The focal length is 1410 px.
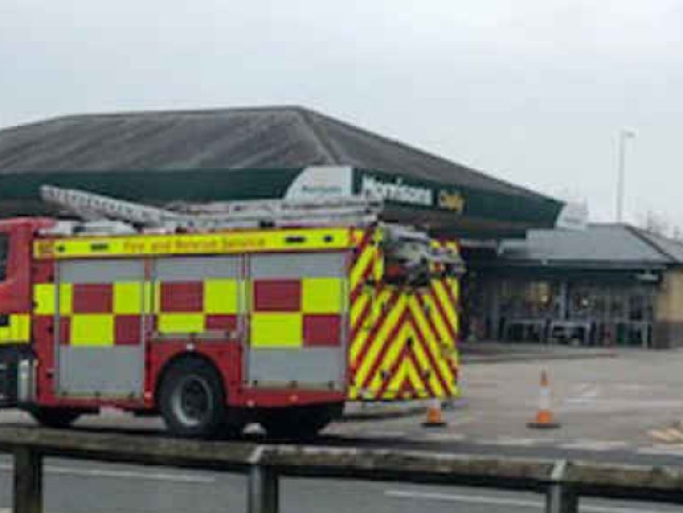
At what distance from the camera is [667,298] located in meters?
51.8

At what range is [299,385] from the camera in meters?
15.5

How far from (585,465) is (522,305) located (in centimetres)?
4848

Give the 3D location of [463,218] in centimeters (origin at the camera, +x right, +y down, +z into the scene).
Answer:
(300, -94, 3449)

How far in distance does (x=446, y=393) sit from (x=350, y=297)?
2.53m

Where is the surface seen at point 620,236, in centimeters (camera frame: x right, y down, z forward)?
(1095, -78, 5532)

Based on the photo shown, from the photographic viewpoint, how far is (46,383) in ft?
56.0

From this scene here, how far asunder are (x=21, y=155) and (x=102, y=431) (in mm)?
18629

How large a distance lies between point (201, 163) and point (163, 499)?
20.7 metres

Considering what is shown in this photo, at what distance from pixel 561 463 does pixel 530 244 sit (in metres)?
48.9

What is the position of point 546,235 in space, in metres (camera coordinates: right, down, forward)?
(8.18, -0.85, 56.35)

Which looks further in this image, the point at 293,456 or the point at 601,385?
the point at 601,385

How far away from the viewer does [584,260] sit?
5286 cm

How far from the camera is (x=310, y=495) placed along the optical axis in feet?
38.0

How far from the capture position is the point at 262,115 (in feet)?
119

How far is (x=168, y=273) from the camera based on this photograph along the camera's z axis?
16.4m

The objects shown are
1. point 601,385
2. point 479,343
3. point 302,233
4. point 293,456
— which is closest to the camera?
point 293,456

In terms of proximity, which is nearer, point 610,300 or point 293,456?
point 293,456

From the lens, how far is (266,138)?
1320 inches

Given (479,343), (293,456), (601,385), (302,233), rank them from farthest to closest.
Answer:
(479,343) > (601,385) > (302,233) > (293,456)

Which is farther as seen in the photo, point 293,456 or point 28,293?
point 28,293

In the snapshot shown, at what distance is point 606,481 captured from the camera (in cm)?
640

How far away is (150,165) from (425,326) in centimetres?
1681
